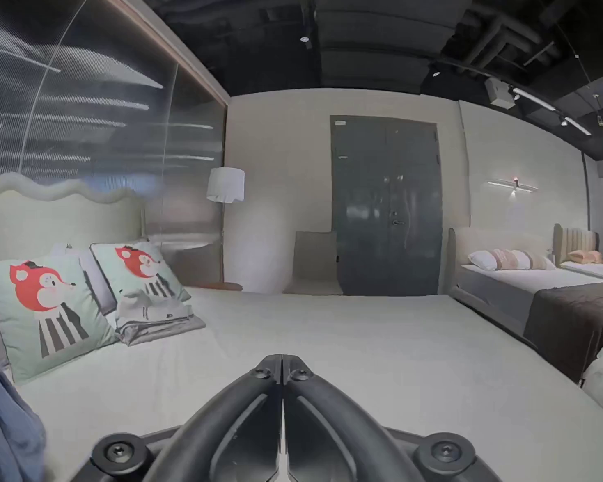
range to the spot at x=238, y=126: 285 cm
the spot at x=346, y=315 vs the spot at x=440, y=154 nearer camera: The spot at x=346, y=315
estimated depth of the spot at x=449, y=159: 260 cm
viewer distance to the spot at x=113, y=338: 56 cm
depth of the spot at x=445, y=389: 41 cm
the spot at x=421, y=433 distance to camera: 30 cm
